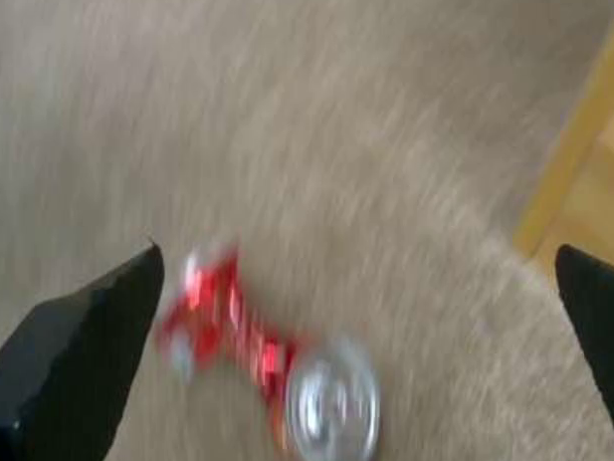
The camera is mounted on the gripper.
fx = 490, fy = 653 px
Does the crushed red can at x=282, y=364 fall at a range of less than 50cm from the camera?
yes

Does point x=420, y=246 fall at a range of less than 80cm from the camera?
yes

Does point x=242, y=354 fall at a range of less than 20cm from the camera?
no

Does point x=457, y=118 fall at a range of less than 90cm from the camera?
yes

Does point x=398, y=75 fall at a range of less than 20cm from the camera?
no

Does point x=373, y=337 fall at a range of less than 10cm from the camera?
no

